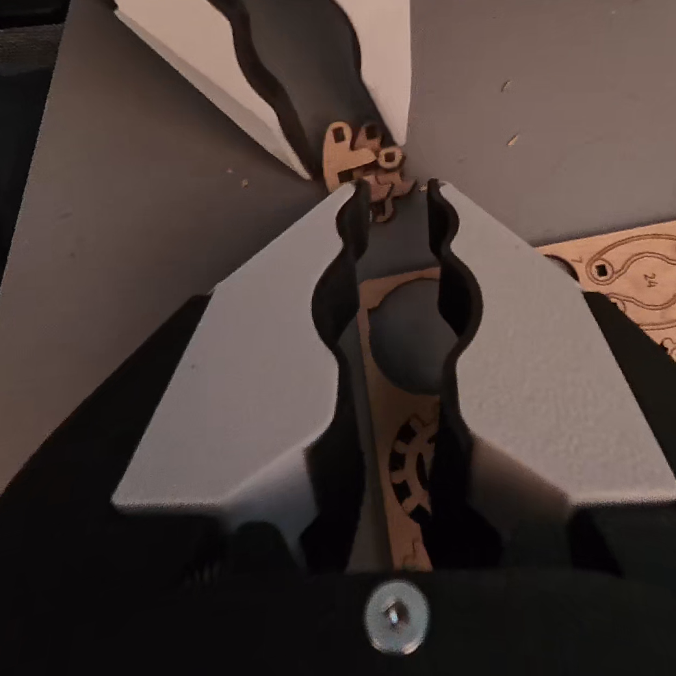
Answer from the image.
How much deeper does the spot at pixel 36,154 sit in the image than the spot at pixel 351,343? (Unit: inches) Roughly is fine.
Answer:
1 inch
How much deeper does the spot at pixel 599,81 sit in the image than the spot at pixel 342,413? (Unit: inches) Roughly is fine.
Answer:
3 inches
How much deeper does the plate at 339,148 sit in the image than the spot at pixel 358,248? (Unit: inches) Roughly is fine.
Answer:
1 inch
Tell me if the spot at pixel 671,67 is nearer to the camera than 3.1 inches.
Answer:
Nope
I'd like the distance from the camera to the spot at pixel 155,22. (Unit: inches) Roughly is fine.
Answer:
5 inches
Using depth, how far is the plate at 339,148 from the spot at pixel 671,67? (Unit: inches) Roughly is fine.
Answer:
4 inches
